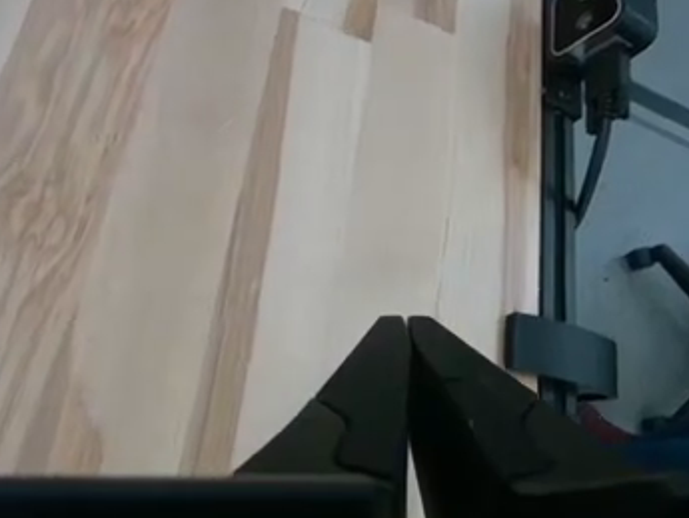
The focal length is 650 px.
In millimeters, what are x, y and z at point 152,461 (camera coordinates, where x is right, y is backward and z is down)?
(-61, -207, 64)

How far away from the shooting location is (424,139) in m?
0.293

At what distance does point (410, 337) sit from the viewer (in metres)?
0.097

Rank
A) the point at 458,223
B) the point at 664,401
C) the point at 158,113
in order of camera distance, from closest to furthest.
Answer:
the point at 158,113
the point at 458,223
the point at 664,401

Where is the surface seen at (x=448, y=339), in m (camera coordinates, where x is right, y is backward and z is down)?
(0.016, -0.097, 0.012)

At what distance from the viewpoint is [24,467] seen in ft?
0.629

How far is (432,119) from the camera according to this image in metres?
0.299

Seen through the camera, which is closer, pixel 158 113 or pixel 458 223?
pixel 158 113

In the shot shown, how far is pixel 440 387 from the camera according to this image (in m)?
0.080

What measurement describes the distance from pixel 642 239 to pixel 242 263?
1457 millimetres

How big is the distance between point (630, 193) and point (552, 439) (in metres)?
1.612

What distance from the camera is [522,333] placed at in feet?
0.898

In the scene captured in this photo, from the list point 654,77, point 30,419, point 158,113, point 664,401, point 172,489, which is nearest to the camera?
point 172,489

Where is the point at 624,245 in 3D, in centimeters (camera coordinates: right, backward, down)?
(64.1, -147.1, -3.2)

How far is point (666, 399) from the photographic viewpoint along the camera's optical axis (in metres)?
1.389

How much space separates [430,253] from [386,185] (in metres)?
0.035

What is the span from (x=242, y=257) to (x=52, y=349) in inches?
2.79

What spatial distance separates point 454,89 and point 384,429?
266 millimetres

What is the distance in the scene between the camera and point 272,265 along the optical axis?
0.244m

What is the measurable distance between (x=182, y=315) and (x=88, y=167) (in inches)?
2.42

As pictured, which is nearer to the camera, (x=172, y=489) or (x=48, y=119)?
(x=172, y=489)

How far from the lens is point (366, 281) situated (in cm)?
25.9
